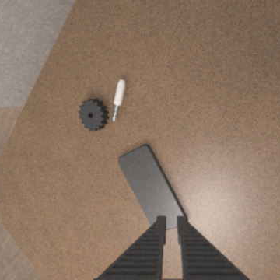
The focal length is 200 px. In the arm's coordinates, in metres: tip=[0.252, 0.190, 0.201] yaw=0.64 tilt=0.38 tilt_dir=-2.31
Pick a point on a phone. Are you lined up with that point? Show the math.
Phone: pixel (151, 185)
Going straight down, the gripper lands at: (206, 164)
Error right in the picture ≈ -0.091 m
Error up in the picture ≈ -0.047 m
Picture right, in the arm's axes = (cos(yaw), sin(yaw)) = (cos(0.64), sin(0.64)) = (0.802, 0.597)
Picture up, in the arm's axes = (-sin(yaw), cos(yaw)) = (-0.597, 0.802)
Move = error right × picture right + error up × picture up = -0.091 × (0.802, 0.597) + (-0.047) × (-0.597, 0.802) = (-0.045, -0.092) m
New position = tip + move = (0.252, 0.190) + (-0.045, -0.092) = (0.207, 0.098) m
Distance to move = √((-0.045)² + (-0.092)²) = 0.102 m
Lined up (within 0.02 m)? 0.102 ≥ 0.02, so no
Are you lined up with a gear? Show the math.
Gear: pixel (93, 114)
Going straight down, the gripper lands at: (206, 164)
Error right in the picture ≈ -0.195 m
Error up in the picture ≈ 0.072 m
Picture right, in the arm's axes = (cos(yaw), sin(yaw)) = (cos(0.64), sin(0.64)) = (0.802, 0.597)
Picture up, in the arm's axes = (-sin(yaw), cos(yaw)) = (-0.597, 0.802)
Move = error right × picture right + error up × picture up = -0.195 × (0.802, 0.597) + 0.072 × (-0.597, 0.802) = (-0.199, -0.059) m
New position = tip + move = (0.252, 0.190) + (-0.199, -0.059) = (0.053, 0.131) m
Distance to move = √((-0.199)² + (-0.059)²) = 0.208 m
Lined up (within 0.02 m)? 0.208 ≥ 0.02, so no
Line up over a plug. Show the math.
Plug: pixel (119, 97)
Going straight down, the gripper lands at: (206, 164)
Error right in the picture ≈ -0.142 m
Error up in the picture ≈ 0.101 m
Picture right, in the arm's axes = (cos(yaw), sin(yaw)) = (cos(0.64), sin(0.64)) = (0.802, 0.597)
Picture up, in the arm's axes = (-sin(yaw), cos(yaw)) = (-0.597, 0.802)
Move = error right × picture right + error up × picture up = -0.142 × (0.802, 0.597) + 0.101 × (-0.597, 0.802) = (-0.174, -0.004) m
New position = tip + move = (0.252, 0.190) + (-0.174, -0.004) = (0.078, 0.186) m
Distance to move = √((-0.174)² + (-0.004)²) = 0.174 m
Lined up to begin with (within 0.02 m)? 0.174 ≥ 0.02, so no
